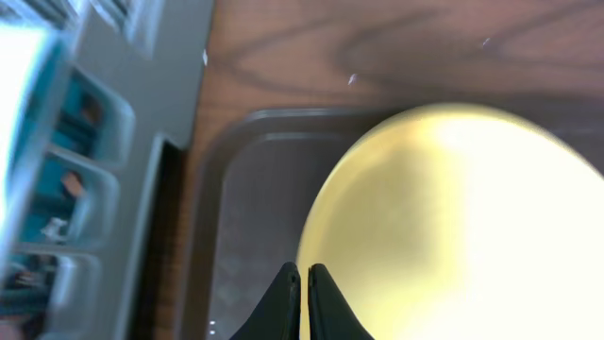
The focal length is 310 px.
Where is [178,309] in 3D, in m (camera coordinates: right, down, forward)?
(-0.076, 0.084, 0.184)

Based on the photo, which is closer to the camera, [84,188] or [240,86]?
[84,188]

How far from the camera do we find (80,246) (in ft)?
0.458

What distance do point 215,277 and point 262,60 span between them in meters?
0.162

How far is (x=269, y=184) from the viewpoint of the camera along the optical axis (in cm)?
20.5

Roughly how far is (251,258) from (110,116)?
112mm

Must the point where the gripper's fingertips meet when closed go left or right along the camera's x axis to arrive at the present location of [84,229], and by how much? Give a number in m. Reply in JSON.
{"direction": "left", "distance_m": 0.102}

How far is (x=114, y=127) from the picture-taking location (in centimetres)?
15.9

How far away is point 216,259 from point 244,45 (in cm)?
16.6

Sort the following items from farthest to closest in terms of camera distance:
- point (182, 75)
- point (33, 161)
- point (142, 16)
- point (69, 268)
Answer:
point (182, 75) → point (142, 16) → point (69, 268) → point (33, 161)

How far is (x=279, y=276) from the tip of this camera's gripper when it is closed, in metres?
0.015

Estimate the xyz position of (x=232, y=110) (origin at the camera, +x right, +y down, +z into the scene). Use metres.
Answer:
(-0.053, -0.045, 0.229)

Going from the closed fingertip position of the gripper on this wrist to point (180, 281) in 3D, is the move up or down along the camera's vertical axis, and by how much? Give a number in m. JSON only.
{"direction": "down", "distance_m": 0.036}

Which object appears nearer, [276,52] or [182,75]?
[182,75]

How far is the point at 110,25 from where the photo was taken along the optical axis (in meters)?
0.154

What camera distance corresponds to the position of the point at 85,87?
0.464 ft

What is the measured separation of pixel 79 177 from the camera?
5.71 inches

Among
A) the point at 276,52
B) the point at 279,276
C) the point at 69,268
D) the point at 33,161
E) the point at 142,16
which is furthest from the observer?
the point at 276,52

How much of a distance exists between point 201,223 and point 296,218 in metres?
0.063

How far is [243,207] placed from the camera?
0.664ft

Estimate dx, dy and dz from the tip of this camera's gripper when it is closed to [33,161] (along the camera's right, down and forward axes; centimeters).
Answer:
(-10.1, -3.7, 1.9)

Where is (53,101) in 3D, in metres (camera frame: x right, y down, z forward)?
(-0.101, -0.028, 0.122)

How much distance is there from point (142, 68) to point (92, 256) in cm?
10.5

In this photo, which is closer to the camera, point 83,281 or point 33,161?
point 33,161

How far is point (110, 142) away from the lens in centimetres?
15.6

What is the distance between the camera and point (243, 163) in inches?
8.36

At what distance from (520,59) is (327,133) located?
14.7 cm
